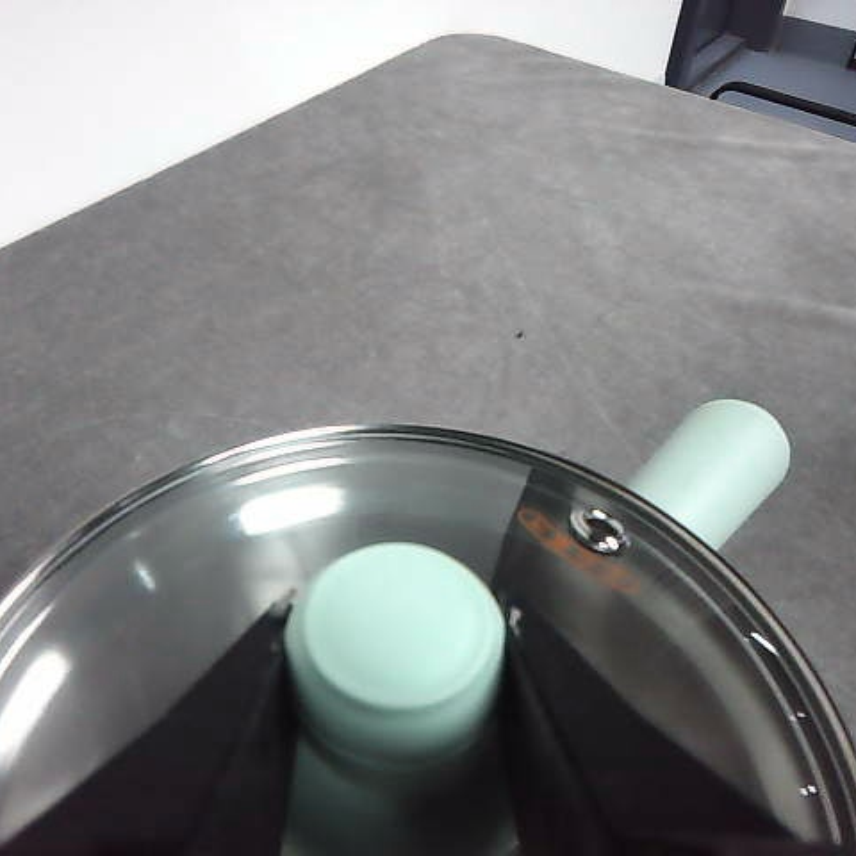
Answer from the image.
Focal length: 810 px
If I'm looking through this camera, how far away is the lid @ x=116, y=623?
0.156 m

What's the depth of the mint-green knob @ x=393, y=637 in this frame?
0.102 m

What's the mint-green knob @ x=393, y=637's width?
0.027 m

